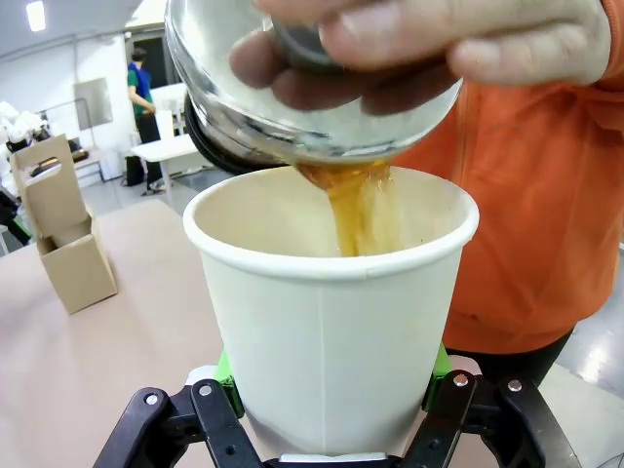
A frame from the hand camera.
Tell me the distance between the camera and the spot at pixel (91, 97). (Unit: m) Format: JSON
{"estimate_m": 4.76}
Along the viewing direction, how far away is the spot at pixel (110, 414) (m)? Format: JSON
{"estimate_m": 0.25}
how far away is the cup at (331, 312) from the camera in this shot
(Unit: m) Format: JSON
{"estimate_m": 0.07}
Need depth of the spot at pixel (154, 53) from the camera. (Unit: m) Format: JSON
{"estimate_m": 5.19}
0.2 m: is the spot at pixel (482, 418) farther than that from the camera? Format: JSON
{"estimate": false}
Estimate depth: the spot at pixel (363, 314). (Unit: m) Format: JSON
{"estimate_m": 0.07}
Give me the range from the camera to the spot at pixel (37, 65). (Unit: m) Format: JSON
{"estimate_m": 3.91}
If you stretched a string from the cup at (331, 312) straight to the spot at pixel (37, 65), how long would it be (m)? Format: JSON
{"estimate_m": 6.51}
